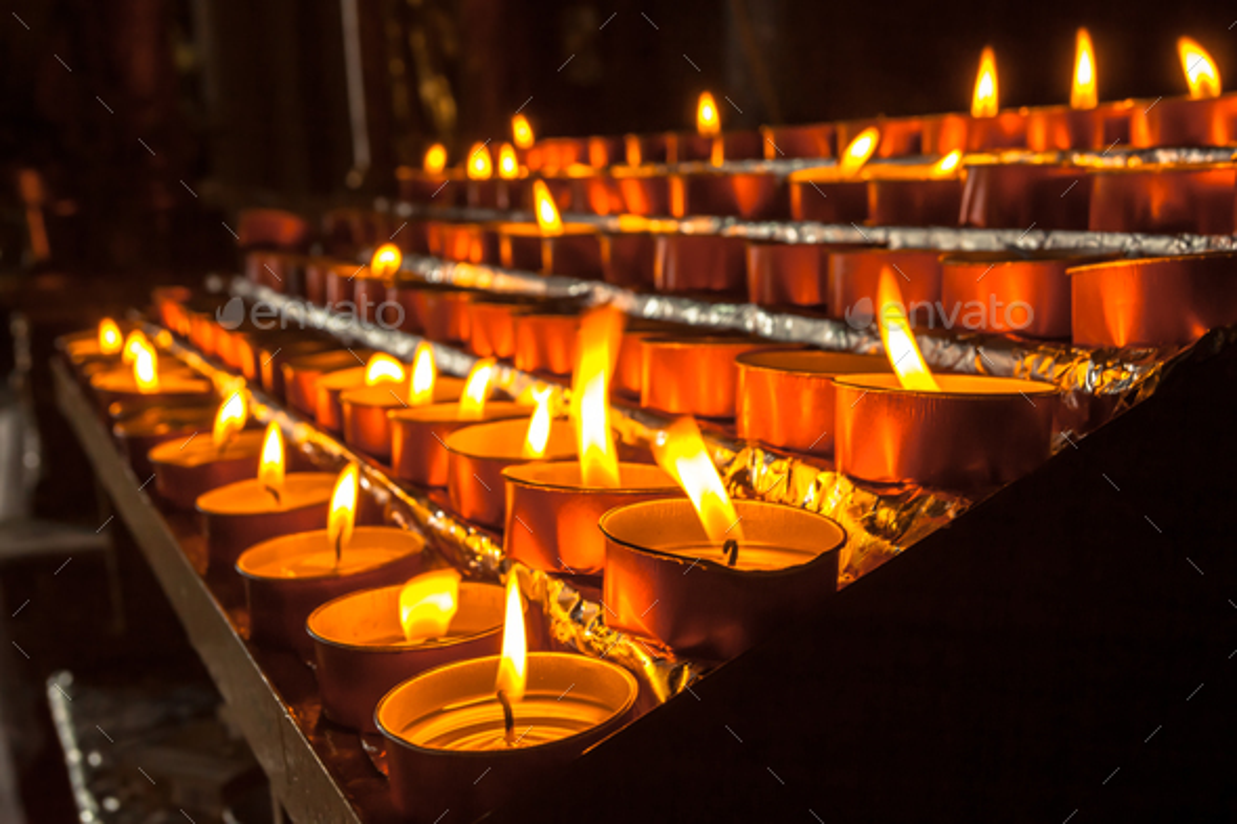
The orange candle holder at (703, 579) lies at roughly 40 cm from the camera.
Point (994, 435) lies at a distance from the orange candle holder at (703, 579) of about 9 cm.
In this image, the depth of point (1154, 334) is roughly 46 cm.
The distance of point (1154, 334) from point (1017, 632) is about 10 cm.
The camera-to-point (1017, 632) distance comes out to 41 cm.
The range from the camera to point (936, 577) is 40 cm.
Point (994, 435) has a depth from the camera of 43 cm.
